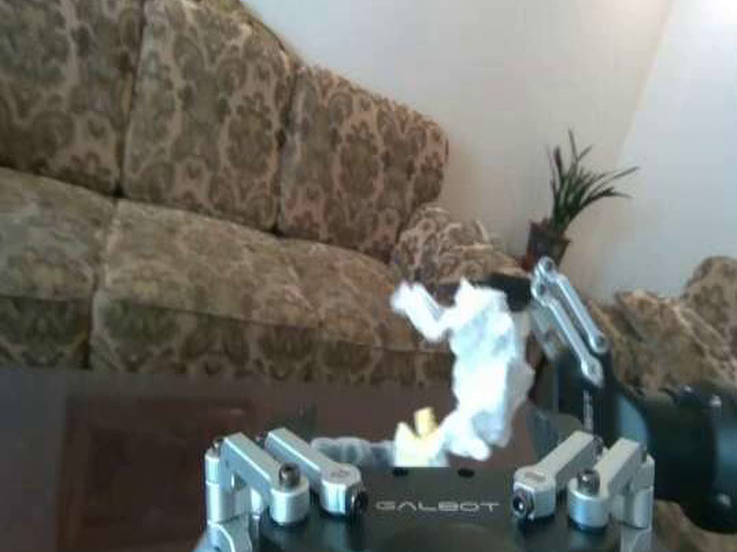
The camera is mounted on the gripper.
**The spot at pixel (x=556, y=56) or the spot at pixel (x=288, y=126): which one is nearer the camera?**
the spot at pixel (x=288, y=126)

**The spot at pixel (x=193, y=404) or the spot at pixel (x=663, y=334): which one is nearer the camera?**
the spot at pixel (x=193, y=404)

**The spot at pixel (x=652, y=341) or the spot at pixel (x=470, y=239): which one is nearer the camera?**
the spot at pixel (x=652, y=341)

